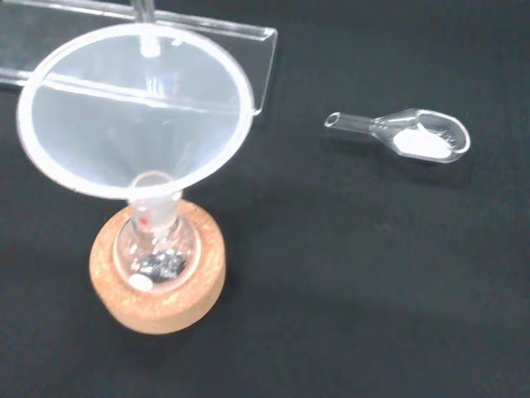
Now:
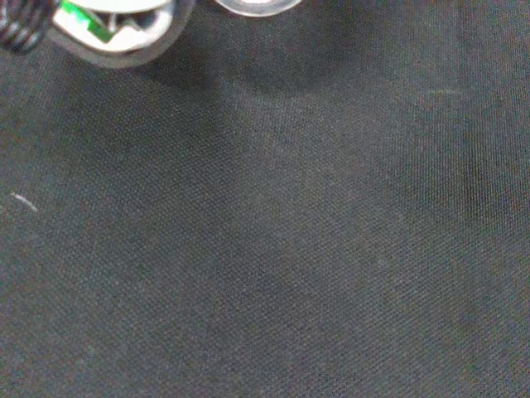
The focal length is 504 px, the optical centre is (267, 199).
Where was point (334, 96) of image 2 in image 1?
[474, 189]
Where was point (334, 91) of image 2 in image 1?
[474, 187]
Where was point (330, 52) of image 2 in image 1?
[470, 174]
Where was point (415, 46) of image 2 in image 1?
[501, 169]
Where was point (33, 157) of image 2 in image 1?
[385, 213]
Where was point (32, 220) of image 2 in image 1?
[390, 231]
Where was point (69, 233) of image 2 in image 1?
[401, 234]
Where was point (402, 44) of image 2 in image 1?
[496, 169]
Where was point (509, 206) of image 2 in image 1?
out of view
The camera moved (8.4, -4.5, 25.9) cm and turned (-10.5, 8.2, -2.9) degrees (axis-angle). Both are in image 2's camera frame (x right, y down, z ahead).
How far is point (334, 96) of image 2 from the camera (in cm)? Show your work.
Same point in image 1: (474, 189)
Lens distortion: small
Without the rotation = (474, 189) rotated by (10.5, -8.2, 2.9) degrees = (399, 106)
Shift in x = 399 - 334 = 65 px
Pixels from centre = 399 - 267 = 132 px
Depth = (focal length * move right - pixels from centre * move ahead) / shift = (504 * 8.4 - 132 * 25.9) / 65 = (4233.6 - 3418.8) / 65 = 814.8 / 65 = 12.5 cm
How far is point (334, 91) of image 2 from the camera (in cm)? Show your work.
Same point in image 1: (474, 187)
Lens distortion: small
Without the rotation = (474, 187) rotated by (10.5, -8.2, 2.9) degrees = (399, 104)
Shift in x = 399 - 334 = 65 px
Pixels from centre = 399 - 267 = 132 px
Depth = (focal length * move right - pixels from centre * move ahead) / shift = (504 * 8.4 - 132 * 25.9) / 65 = (4233.6 - 3418.8) / 65 = 814.8 / 65 = 12.5 cm
